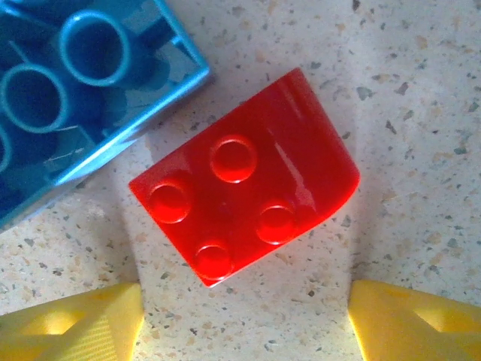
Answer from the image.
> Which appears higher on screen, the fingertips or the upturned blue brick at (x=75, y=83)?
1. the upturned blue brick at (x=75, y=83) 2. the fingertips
1. the upturned blue brick at (x=75, y=83)
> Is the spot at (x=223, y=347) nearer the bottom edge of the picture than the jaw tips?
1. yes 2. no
1. yes
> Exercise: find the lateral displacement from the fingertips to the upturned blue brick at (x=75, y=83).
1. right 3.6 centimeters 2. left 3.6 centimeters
2. left 3.6 centimeters
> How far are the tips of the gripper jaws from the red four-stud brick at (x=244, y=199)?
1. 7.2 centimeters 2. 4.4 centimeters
2. 4.4 centimeters
